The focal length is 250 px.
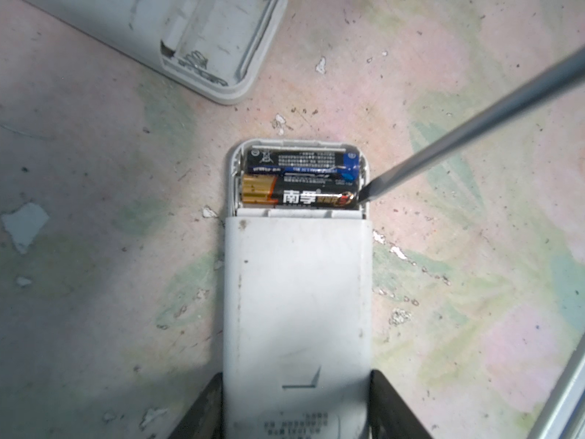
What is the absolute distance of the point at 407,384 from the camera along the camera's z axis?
106 mm

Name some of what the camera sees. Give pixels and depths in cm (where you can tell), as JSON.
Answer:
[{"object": "screwdriver shaft", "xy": [523, 99]}, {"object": "batteries", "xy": [298, 196], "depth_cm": 9.1}, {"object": "remote control", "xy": [297, 304], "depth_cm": 8.1}, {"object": "black-and-blue battery", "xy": [297, 163], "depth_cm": 9.3}, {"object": "table", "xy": [487, 266], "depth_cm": 11.7}]

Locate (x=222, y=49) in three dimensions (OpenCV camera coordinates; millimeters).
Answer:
(-27, -60, 100)

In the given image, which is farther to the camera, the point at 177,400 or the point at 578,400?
the point at 578,400

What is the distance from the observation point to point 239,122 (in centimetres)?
10.5

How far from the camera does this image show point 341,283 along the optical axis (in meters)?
0.083

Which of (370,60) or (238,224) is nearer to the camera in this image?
(238,224)

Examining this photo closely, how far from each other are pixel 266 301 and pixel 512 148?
141mm

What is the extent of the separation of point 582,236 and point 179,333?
20.4cm

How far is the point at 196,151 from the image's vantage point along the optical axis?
100mm

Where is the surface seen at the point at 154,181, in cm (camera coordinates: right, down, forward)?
(-5.3, -1.3, 9.7)

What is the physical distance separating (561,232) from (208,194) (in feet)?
0.579

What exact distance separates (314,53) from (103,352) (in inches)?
5.56

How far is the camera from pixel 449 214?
0.117 metres

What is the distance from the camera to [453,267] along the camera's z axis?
0.376 feet

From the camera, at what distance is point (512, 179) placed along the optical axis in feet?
0.406

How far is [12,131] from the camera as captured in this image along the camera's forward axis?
0.091m

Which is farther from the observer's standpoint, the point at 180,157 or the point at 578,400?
the point at 578,400
